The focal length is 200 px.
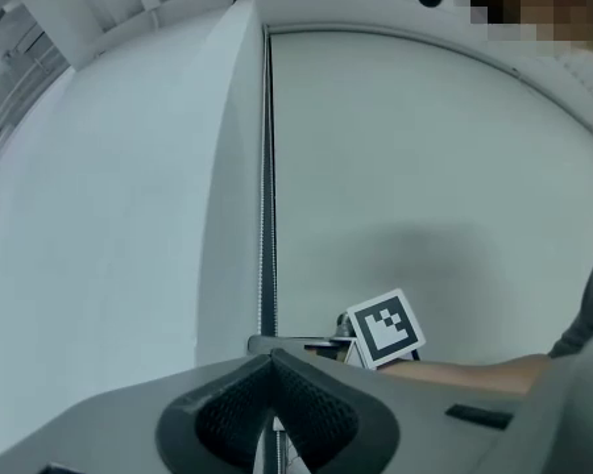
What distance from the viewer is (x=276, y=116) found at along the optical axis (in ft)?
1.603

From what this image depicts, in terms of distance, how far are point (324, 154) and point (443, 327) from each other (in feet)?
1.334

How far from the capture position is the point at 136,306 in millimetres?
116

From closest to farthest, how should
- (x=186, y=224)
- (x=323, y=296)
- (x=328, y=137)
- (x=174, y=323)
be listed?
(x=174, y=323), (x=186, y=224), (x=323, y=296), (x=328, y=137)

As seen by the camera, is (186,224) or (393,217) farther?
(393,217)

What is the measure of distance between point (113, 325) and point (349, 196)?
400 millimetres

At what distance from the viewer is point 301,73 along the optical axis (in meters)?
0.584

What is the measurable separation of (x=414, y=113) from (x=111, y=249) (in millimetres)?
712

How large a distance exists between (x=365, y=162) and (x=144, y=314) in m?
0.456

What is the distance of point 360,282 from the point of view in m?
0.322

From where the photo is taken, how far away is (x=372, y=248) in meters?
0.344

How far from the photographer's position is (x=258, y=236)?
14.03 inches

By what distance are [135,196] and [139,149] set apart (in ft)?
0.243

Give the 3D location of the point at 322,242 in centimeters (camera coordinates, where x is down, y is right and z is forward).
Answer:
(1.0, 4.5, 35.0)

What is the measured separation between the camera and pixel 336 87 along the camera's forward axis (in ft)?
1.770

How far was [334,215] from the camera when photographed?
37.1 centimetres

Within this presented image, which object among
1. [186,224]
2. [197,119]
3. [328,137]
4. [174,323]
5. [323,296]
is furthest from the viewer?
[328,137]

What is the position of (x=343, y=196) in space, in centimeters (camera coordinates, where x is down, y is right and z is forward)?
(-7.8, 9.1, 38.5)

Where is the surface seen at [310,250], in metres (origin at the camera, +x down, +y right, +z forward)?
(0.024, 0.024, 0.346)

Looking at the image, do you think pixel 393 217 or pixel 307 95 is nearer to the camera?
pixel 393 217

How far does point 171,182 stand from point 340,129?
1.403 ft

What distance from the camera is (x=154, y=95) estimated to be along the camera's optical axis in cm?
22.9
